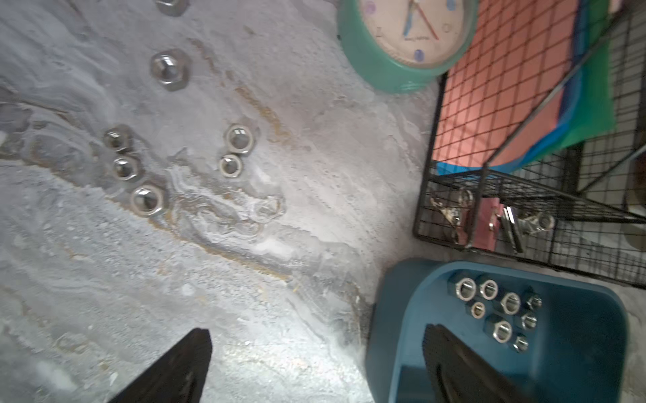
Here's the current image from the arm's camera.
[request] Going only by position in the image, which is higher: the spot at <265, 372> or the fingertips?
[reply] The fingertips are higher in the image.
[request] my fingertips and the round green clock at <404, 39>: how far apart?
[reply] The distance separating the round green clock at <404, 39> from the fingertips is 225 mm.
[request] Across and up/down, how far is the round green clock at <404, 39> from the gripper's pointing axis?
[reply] The alignment correction needed for the round green clock at <404, 39> in gripper coordinates is 76 mm to the right and 120 mm up.
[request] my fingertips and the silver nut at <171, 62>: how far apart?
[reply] The distance separating the silver nut at <171, 62> from the fingertips is 218 mm.
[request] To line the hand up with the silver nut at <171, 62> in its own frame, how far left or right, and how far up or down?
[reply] The sideways and vertical offset from the gripper's axis to the silver nut at <171, 62> is 118 mm to the left and 103 mm up.
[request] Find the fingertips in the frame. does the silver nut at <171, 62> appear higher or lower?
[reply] In the frame, the silver nut at <171, 62> appears higher than the fingertips.
